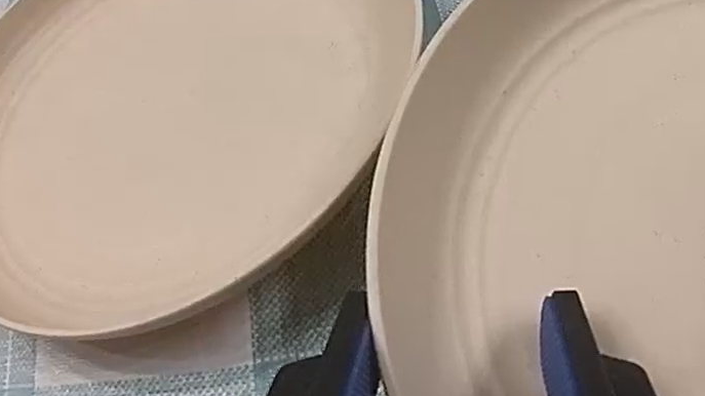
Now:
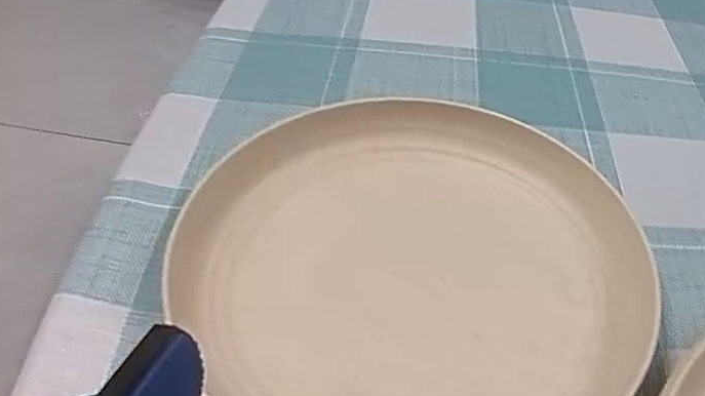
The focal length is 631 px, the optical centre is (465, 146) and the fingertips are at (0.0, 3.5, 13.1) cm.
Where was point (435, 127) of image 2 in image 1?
out of view
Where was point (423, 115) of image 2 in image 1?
out of view
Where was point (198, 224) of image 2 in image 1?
out of view
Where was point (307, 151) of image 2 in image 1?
[68, 4]
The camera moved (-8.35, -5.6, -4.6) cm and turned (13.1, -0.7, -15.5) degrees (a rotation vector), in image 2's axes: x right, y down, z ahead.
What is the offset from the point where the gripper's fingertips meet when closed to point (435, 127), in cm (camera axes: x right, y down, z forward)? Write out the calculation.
Match in image 1: out of view, so can't triangulate
Depth ≈ 31.9 cm
Right of the camera = (x − centre x) × depth / focal length = (435 − 465) × 31.9 / 631 = -1.5 cm
Down from the camera = (y − centre y) × depth / focal length = (127 − 146) × 31.9 / 631 = -1.0 cm
From the fingertips = (right, down, depth) − fingertips = (-1.5, -1.0, 31.9) − (0.0, 3.5, 13.1) = (-1.5, -4.5, 18.8) cm
If I closed now, would that point be between the fingertips? no
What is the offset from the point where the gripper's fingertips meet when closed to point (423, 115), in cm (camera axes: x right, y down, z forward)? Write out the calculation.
Match in image 1: out of view, so can't triangulate
Depth ≈ 31.7 cm
Right of the camera = (x − centre x) × depth / focal length = (423 − 465) × 31.7 / 631 = -2.1 cm
Down from the camera = (y − centre y) × depth / focal length = (115 − 146) × 31.7 / 631 = -1.6 cm
From the fingertips = (right, down, depth) − fingertips = (-2.1, -1.6, 31.7) − (0.0, 3.5, 13.1) = (-2.1, -5.1, 18.6) cm
If I closed now, would that point be between the fingertips? no
